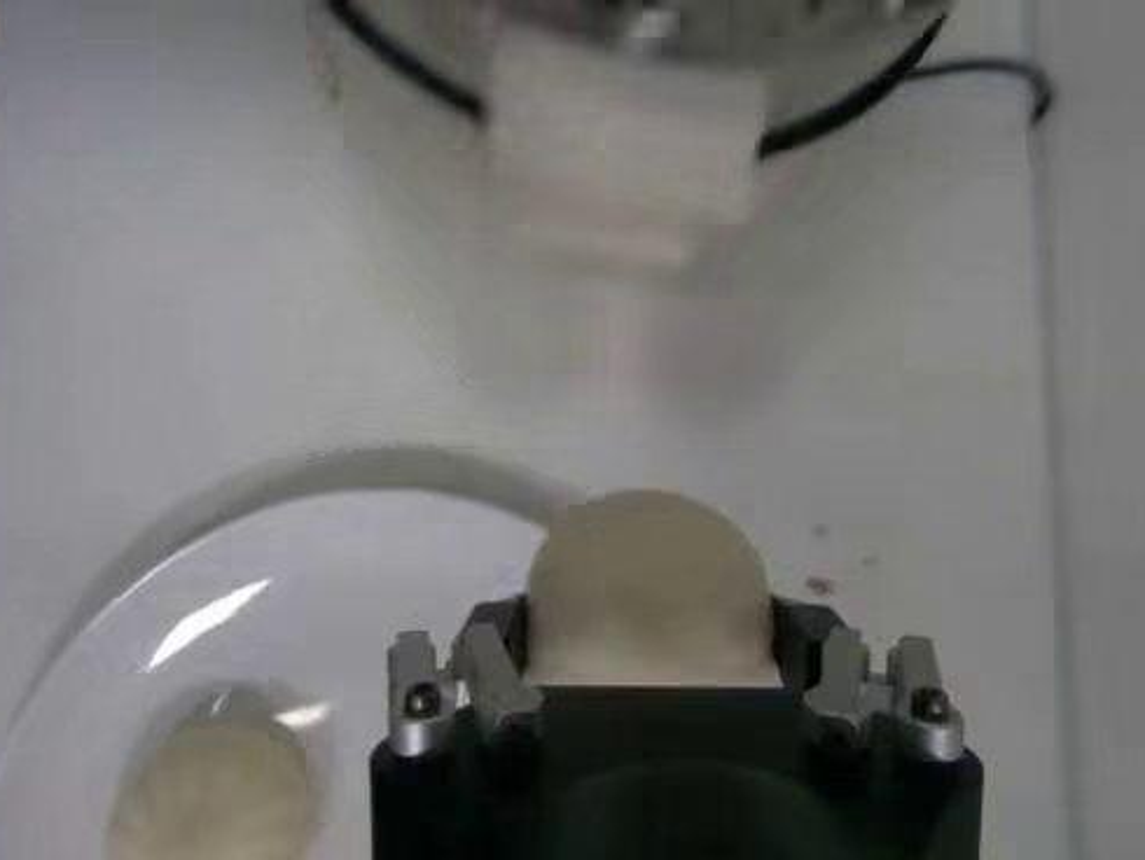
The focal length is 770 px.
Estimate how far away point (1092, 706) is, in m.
0.425
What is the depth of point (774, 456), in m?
0.429
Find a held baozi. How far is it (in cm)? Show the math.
Location: (648, 580)
Edges: (526, 587), (769, 587)
Size in pixels = 769 - 526 = 243 px
Physical size ≈ 7.1 cm
Distance = focal length · physical size / size in pixels = 770 · 7.1 / 243 = 22.5 cm
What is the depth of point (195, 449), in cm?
37.2
